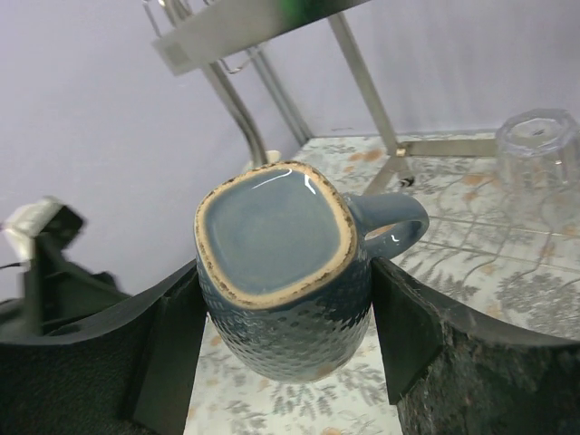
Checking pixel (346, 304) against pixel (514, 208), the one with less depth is pixel (346, 304).
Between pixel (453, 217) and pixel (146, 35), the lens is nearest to pixel (453, 217).
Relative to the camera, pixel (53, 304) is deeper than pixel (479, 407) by 195 millimetres.
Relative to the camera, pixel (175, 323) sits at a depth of 99 millimetres.
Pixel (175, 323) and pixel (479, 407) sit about 76 millimetres from each other.
